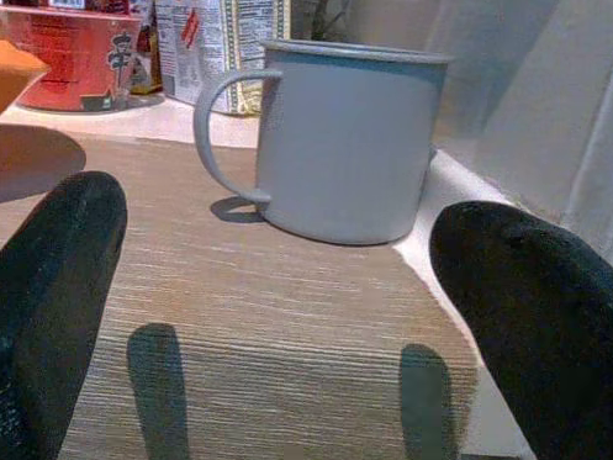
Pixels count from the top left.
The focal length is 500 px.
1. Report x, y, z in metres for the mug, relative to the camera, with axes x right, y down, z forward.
[0.039, -0.029, 0.191]
